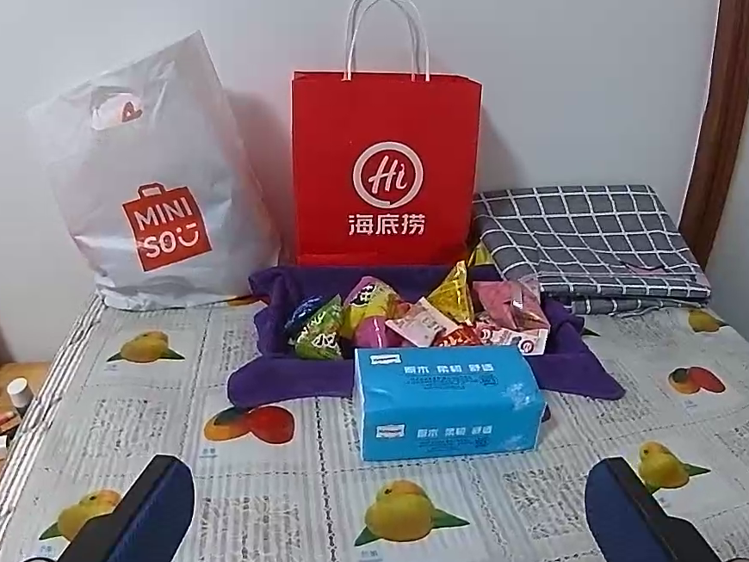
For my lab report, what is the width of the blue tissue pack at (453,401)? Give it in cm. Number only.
9.6

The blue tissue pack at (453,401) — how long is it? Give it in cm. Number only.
15.6

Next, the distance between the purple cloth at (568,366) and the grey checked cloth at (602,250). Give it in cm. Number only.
28.3

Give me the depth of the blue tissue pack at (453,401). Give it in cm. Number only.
42.2

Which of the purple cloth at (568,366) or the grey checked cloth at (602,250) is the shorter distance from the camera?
purple cloth

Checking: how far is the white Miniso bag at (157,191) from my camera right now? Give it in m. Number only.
0.549

